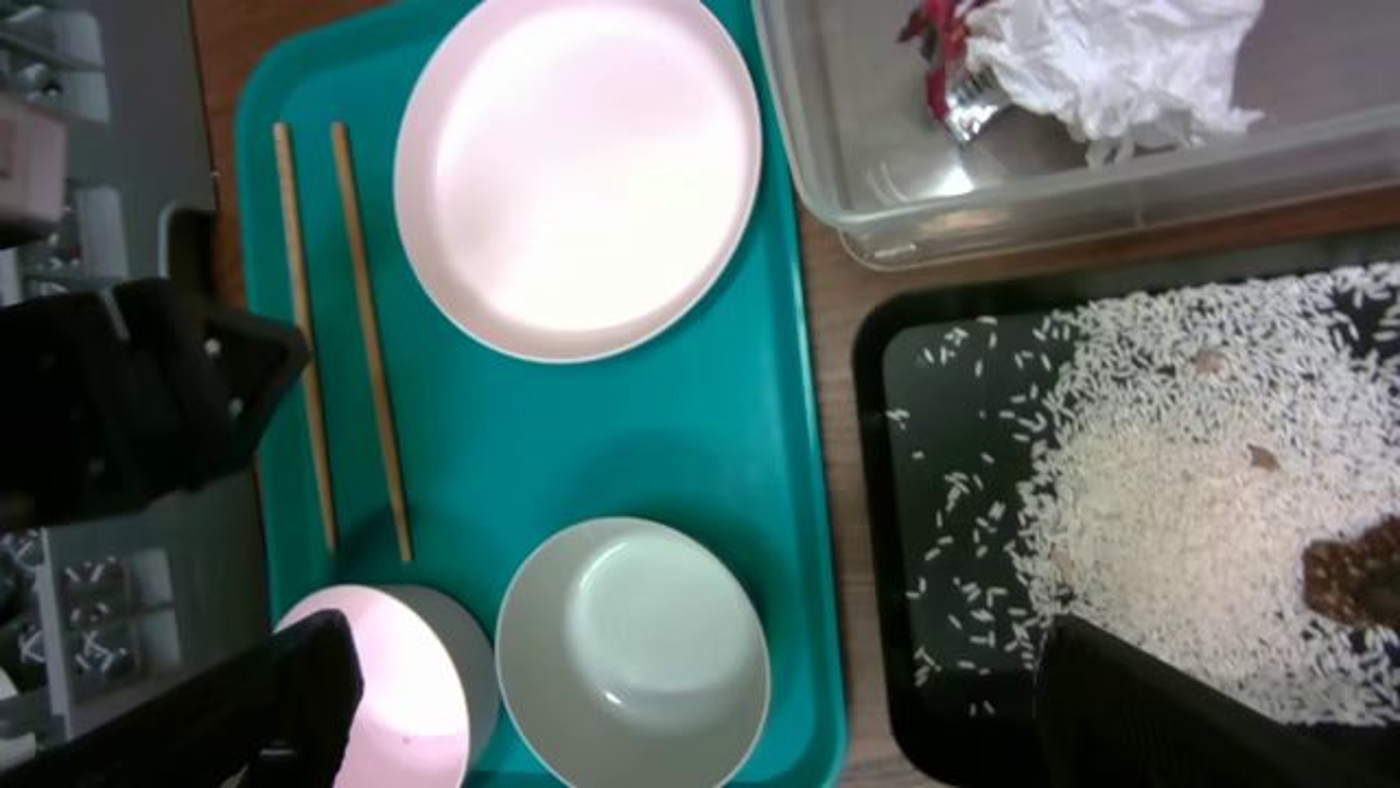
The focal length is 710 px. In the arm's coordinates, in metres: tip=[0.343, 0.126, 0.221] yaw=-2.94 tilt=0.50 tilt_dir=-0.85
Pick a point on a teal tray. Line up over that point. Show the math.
Teal tray: pixel (663, 434)
Spot straight below the gripper: (828, 475)
Offset right in the picture ≈ -0.079 m
Offset up in the picture ≈ 0.015 m
Picture right, in the arm's axes = (cos(yaw), sin(yaw)) = (cos(-2.94), sin(-2.94)) = (-0.980, -0.200)
Picture up, in the arm's axes = (-sin(yaw), cos(yaw)) = (0.200, -0.980)
Move = offset right × picture right + offset up × picture up = -0.079 × (-0.980, -0.200) + 0.015 × (0.200, -0.980) = (0.080, 0.001) m
Target = tip + move = (0.343, 0.126) + (0.080, 0.001) = (0.423, 0.127) m
Distance to move = √(0.080² + 0.001²) = 0.080 m
Lined up already (within 0.02 m)? 0.080 ≥ 0.02, so no
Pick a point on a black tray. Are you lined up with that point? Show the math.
Black tray: pixel (974, 751)
Spot straight below the gripper: (828, 475)
Offset right in the picture ≈ 0.061 m
Offset up in the picture ≈ -0.115 m
Picture right, in the arm's axes = (cos(yaw), sin(yaw)) = (cos(-2.94), sin(-2.94)) = (-0.980, -0.200)
Picture up, in the arm's axes = (-sin(yaw), cos(yaw)) = (0.200, -0.980)
Move = offset right × picture right + offset up × picture up = 0.061 × (-0.980, -0.200) + (-0.115) × (0.200, -0.980) = (-0.083, 0.101) m
Target = tip + move = (0.343, 0.126) + (-0.083, 0.101) = (0.260, 0.227) m
Distance to move = √((-0.083)² + 0.101²) = 0.131 m
Lined up (within 0.02 m)? 0.131 ≥ 0.02, so no
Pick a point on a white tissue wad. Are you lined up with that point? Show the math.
White tissue wad: pixel (1110, 64)
Spot straight below the gripper: (828, 475)
Offset right in the picture ≈ 0.097 m
Offset up in the picture ≈ 0.148 m
Picture right, in the arm's axes = (cos(yaw), sin(yaw)) = (cos(-2.94), sin(-2.94)) = (-0.980, -0.200)
Picture up, in the arm's axes = (-sin(yaw), cos(yaw)) = (0.200, -0.980)
Move = offset right × picture right + offset up × picture up = 0.097 × (-0.980, -0.200) + 0.148 × (0.200, -0.980) = (-0.065, -0.164) m
Target = tip + move = (0.343, 0.126) + (-0.065, -0.164) = (0.278, -0.038) m
Distance to move = √((-0.065)² + (-0.164)²) = 0.176 m
Lined up (within 0.02 m)? 0.176 ≥ 0.02, so no
